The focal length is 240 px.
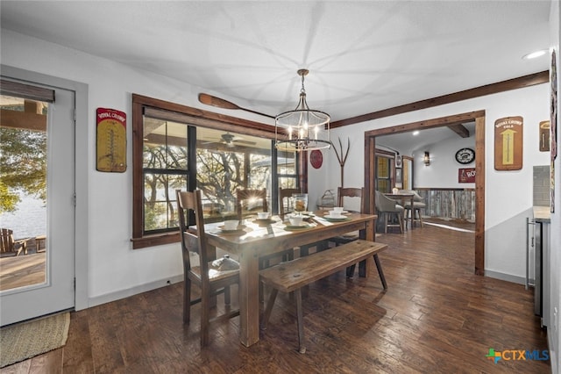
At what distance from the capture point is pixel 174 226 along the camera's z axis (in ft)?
9.66

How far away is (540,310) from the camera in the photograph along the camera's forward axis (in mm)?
2023

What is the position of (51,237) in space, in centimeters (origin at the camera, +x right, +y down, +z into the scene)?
(-202, 44, 213)

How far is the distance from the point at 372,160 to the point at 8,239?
15.2ft

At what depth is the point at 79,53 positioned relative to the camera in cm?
226

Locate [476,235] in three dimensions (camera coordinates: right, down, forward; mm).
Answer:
(2514, 624, 3113)

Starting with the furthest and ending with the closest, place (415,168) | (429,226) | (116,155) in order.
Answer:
(415,168), (429,226), (116,155)

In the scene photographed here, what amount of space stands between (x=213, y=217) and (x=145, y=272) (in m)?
1.03

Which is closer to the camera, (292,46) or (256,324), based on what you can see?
(256,324)

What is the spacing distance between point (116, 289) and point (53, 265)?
568 mm

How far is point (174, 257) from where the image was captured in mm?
2848

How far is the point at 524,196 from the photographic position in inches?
110

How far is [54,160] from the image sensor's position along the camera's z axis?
2.14 m

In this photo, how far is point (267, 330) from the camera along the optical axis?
189 centimetres

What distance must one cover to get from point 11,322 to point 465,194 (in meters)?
8.91

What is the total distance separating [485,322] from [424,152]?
24.4 ft

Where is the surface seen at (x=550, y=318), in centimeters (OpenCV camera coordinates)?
(180, 87, 161)

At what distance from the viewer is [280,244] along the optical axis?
1916mm

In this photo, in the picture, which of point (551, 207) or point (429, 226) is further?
point (429, 226)

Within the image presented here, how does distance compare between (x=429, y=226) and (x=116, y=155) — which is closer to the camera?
(x=116, y=155)

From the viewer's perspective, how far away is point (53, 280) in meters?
2.13

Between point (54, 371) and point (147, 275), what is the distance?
117cm

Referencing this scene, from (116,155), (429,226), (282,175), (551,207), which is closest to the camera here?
(551,207)
